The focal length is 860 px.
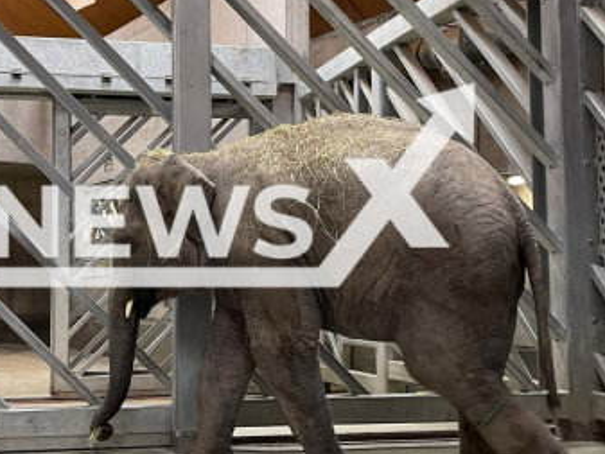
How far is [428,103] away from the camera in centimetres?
701

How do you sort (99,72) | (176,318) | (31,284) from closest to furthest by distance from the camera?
(176,318)
(99,72)
(31,284)

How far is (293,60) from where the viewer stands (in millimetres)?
5395

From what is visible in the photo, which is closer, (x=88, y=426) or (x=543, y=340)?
(x=543, y=340)

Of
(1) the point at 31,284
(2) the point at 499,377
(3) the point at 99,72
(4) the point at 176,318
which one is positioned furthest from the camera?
(1) the point at 31,284

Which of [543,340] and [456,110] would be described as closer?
[543,340]

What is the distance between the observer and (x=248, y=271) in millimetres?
4251

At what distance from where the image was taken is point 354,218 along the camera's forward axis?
413 centimetres

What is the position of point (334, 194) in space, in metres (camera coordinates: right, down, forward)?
(0.15, -0.16, 4.17)

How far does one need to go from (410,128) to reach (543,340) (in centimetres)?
120

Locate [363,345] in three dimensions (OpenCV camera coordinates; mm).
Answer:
(670, 1318, 9669)

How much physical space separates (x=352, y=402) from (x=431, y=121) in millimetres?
1934

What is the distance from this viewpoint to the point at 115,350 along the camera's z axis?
4.64 meters

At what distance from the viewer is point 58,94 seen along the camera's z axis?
529 centimetres

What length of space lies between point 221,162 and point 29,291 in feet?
55.6

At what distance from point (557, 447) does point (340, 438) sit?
2.07 metres

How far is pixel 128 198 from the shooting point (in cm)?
458

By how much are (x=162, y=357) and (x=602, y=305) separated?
6295 millimetres

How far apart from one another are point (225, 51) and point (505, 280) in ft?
19.2

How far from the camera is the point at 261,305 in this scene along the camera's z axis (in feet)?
13.9

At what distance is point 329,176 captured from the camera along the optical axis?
4.20 m

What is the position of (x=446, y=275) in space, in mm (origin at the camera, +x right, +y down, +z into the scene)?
(628, 213, 3850)

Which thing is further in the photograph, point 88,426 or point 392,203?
point 88,426
